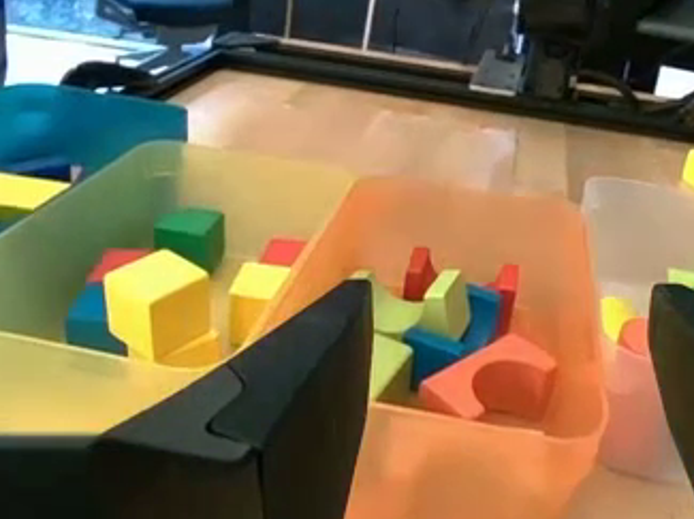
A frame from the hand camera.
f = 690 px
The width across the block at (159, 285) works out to 4.5 centimeters.
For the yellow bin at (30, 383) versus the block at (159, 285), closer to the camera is the yellow bin.
